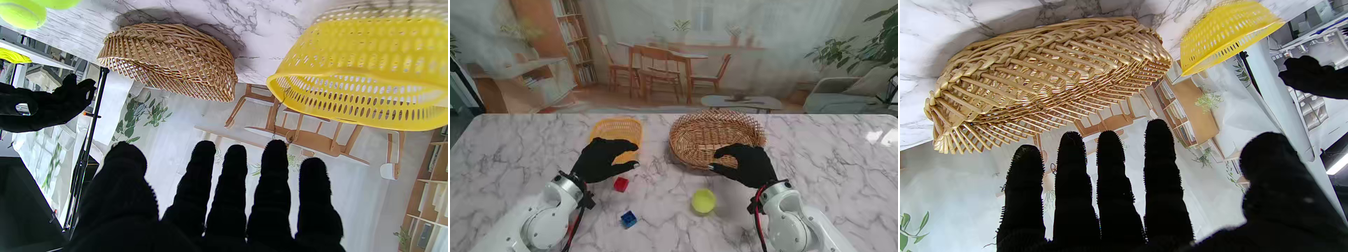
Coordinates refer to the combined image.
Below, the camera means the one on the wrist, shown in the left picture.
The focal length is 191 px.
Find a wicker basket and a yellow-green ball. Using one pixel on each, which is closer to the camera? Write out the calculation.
Wicker basket: pixel (168, 59), depth ≈ 26.4 cm
Yellow-green ball: pixel (21, 12), depth ≈ 29.2 cm
Compare the depths: 26.4 < 29.2
Answer: wicker basket
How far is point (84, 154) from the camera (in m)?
1.138
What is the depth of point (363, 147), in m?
0.620
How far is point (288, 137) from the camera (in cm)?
68.5
